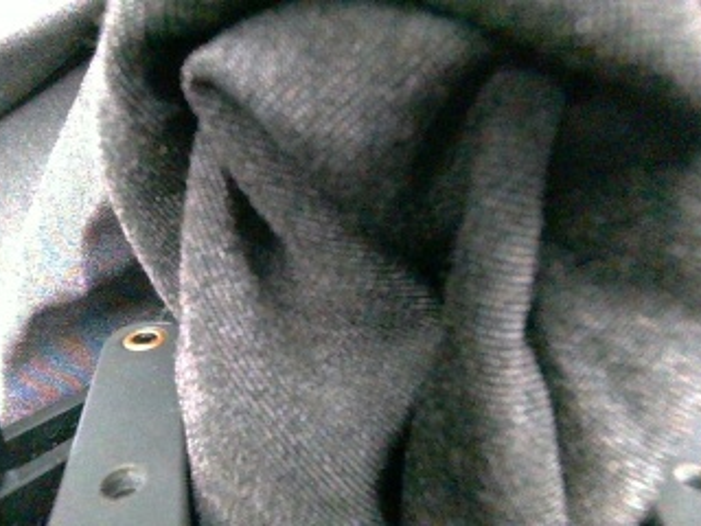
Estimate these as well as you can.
- viewer distance to the cloth at column 423, row 272 (centimetres): 6.9
- straight-line distance the cloth at column 423, row 272 to the point at column 283, row 172 (centimetres): 2.4
- depth at the point at column 191, row 478 (centimetres): 6.3
- the point at column 590, row 275 distance to camera (centimetres): 6.3
